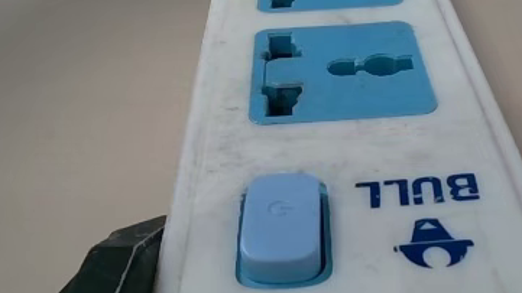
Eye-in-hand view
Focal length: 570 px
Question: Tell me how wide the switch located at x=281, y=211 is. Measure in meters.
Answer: 0.010 m

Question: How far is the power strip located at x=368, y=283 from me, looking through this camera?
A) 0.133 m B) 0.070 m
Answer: B) 0.070 m

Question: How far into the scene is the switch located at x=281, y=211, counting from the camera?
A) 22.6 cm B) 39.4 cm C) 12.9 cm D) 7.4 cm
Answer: D) 7.4 cm

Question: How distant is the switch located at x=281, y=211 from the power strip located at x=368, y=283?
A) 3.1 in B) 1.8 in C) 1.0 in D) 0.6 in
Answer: D) 0.6 in

